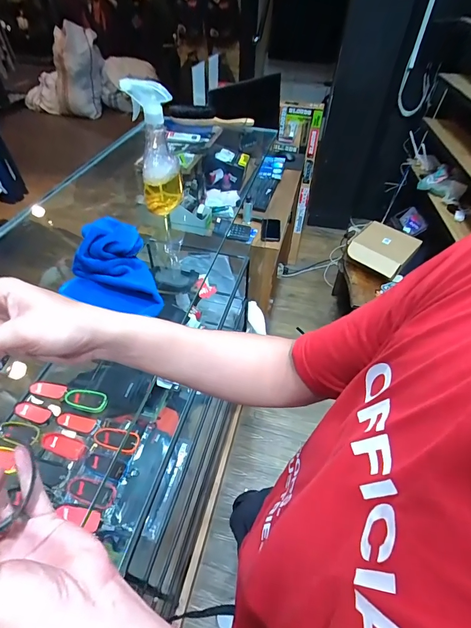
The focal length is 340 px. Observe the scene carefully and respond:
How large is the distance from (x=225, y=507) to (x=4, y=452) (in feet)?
3.241

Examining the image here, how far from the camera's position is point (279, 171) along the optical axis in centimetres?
165.4

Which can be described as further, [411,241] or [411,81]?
[411,81]

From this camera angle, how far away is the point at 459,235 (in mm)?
1643

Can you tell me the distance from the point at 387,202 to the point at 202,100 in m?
1.587

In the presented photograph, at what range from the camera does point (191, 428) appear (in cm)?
102.5

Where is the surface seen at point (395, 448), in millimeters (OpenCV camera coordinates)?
(108, 92, 233)

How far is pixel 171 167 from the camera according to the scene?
63.1 cm

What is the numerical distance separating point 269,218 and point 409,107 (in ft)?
4.415

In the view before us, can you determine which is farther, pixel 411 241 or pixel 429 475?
pixel 411 241

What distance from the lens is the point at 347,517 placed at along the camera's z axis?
25.6 cm

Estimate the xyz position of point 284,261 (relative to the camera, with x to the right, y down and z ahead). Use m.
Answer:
(0.324, -0.348, 2.259)

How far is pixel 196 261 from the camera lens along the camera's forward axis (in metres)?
1.348

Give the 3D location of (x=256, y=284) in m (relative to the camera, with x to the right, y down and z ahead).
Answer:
(0.102, -0.142, 1.642)

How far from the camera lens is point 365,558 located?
0.224 meters

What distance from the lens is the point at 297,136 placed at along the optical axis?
173.6 centimetres

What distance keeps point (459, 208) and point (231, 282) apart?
117.1 centimetres

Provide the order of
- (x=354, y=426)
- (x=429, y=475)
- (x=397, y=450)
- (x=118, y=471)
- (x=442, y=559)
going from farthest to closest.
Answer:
(x=118, y=471) → (x=354, y=426) → (x=397, y=450) → (x=429, y=475) → (x=442, y=559)

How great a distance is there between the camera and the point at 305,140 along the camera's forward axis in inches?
69.41

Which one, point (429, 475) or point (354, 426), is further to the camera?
point (354, 426)

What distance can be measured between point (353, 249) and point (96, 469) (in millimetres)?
1388

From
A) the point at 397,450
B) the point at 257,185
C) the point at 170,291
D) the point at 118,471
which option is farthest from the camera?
the point at 257,185

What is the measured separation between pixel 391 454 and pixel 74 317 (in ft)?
0.894
